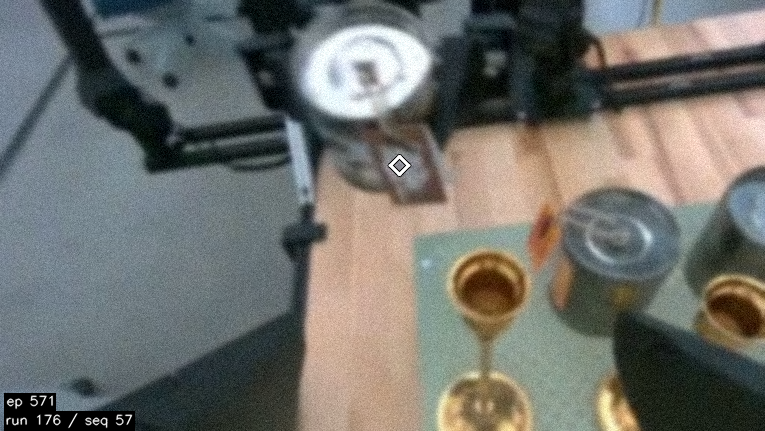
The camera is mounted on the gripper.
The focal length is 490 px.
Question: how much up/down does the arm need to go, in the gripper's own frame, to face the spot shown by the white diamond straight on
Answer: Up 2 mm.

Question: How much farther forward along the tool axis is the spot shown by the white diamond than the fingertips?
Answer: 187 mm.

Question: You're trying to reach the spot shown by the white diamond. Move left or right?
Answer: Left.

